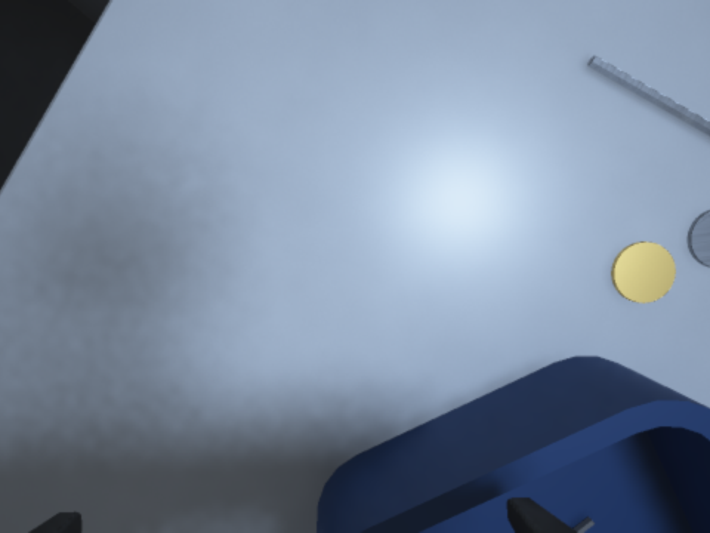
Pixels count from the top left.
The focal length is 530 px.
Tell me the distance from the viewpoint to the coin at (644, 271). Measure in cm. Roughly is fine. Just the number. 19
Tell me the distance from the viewpoint to the spot at (354, 283). Measure in cm. Roughly is fine. Just the number. 19
Tell me the distance from the viewpoint to the spot at (124, 255). Measure in cm. Roughly is fine. Just the number. 18
Tell me the distance from the viewpoint to the spot at (417, 165). Measure in cm. Roughly is fine. Just the number. 19
Tell me the distance from the viewpoint to the spot at (515, 147). Measure in cm. Roughly is fine. Just the number. 19
Tell me the distance from the viewpoint to the spot at (354, 333). Measure in cm. Roughly is fine. Just the number. 19
does the spot at (329, 434) exceed 10 centimetres in distance from the camera Yes
Distance between the spot at (417, 165) and the coin at (644, 271) please
Measure in cm. Roughly is fine. Just the number. 9
